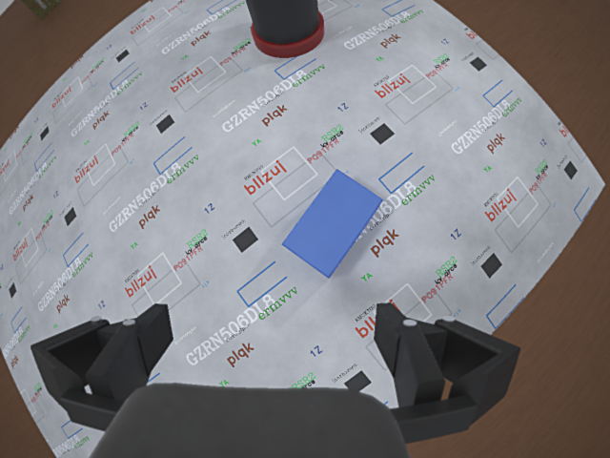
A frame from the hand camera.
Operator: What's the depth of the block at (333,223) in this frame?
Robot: 250 mm
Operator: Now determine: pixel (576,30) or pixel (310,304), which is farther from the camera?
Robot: pixel (576,30)
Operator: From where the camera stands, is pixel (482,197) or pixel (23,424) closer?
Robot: pixel (482,197)
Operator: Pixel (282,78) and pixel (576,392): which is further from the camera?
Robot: pixel (576,392)
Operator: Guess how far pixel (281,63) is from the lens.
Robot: 331 mm
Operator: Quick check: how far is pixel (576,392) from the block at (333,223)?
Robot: 1447 mm
